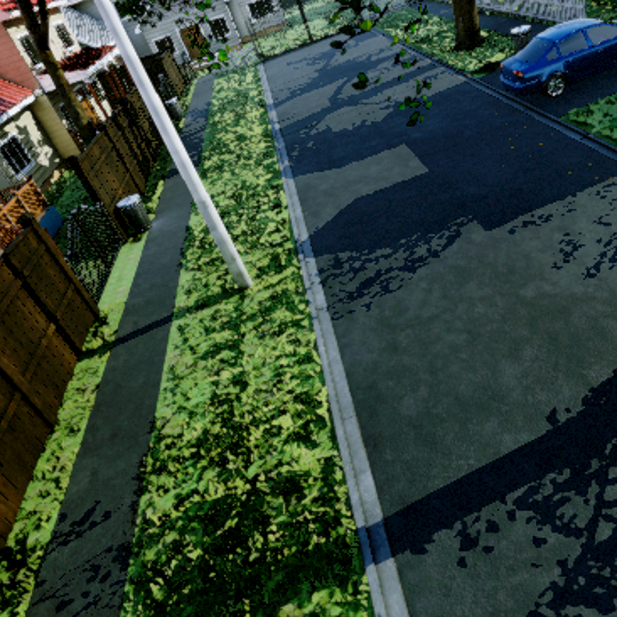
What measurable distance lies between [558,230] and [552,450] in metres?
4.69

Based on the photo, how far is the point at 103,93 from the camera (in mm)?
30635

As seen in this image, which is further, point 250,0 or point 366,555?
point 250,0

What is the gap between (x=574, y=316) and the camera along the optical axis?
754 centimetres

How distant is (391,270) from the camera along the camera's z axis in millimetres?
10100

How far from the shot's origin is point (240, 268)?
11.0m

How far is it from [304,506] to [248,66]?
104 feet

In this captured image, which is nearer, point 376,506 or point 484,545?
point 484,545

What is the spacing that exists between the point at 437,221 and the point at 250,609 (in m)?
7.70

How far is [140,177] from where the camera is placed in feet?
61.3

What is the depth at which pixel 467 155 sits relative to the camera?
12.8 meters

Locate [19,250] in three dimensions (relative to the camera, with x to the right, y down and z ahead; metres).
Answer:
(-5.27, -1.12, 10.43)

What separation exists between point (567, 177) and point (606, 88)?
15.2 feet

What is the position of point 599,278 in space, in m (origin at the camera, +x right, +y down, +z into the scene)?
(4.51, -0.47, 7.93)

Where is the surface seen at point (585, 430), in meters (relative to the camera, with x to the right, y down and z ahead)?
(3.25, 1.41, 6.13)

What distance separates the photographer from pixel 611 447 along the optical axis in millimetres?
5863

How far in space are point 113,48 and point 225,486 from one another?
27942mm

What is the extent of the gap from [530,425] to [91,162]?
43.7 ft

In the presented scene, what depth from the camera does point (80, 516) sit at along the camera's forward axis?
7.90 meters

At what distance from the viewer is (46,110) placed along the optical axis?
2376 cm

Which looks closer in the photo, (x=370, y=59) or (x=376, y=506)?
(x=376, y=506)

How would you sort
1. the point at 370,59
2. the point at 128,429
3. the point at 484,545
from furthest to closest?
the point at 370,59 > the point at 128,429 > the point at 484,545

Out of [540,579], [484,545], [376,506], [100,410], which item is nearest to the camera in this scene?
[540,579]
